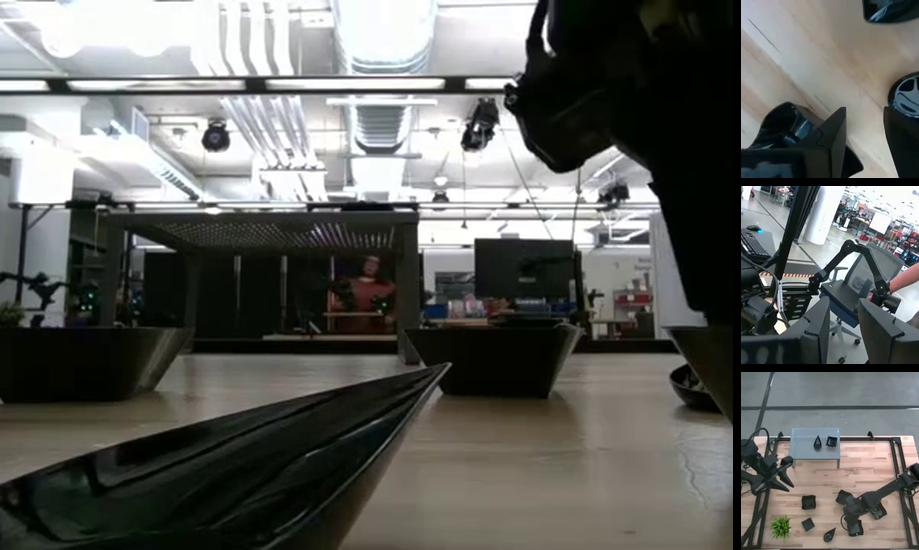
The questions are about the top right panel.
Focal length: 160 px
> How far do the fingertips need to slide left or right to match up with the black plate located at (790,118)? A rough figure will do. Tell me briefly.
0.06 m left to line up with the black plate located at (790,118).
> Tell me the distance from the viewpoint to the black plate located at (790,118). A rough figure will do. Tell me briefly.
Estimated at 0.12 m.
